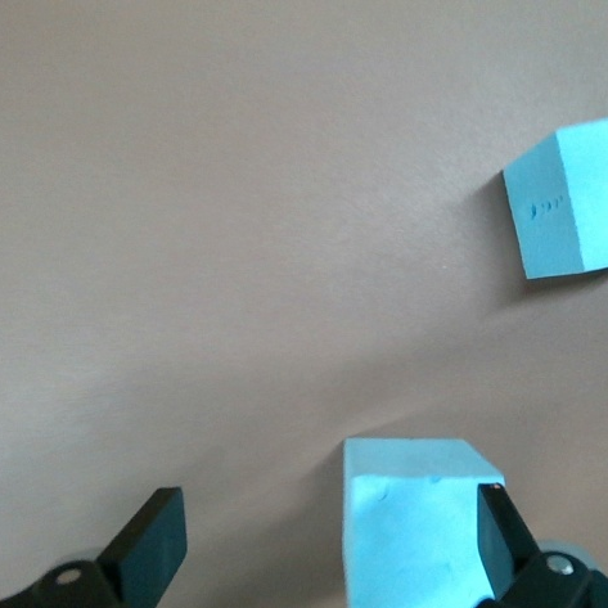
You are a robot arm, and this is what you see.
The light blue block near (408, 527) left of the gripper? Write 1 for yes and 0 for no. 0
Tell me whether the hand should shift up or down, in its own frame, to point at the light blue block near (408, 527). down
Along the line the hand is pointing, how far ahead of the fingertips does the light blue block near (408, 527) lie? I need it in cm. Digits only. 3.0
